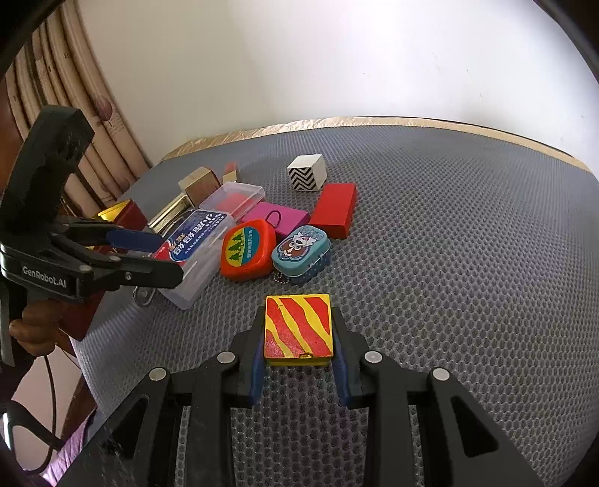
(1) Is the separation between the spot at pixel 306,131 and the camera under 900 mm?
Solution: Yes.
(2) the spot at pixel 315,315 vs the spot at pixel 263,75, which is further away
Solution: The spot at pixel 263,75.
(3) how far away is the spot at pixel 315,315 from the spot at pixel 376,110
Solution: Approximately 448 mm.
(4) Would the spot at pixel 376,110 be more than 800 mm from the camera in this shot?
Solution: No.
(5) How far off is the spot at pixel 134,166 from whoever took this picture?
Solution: Approximately 751 mm.
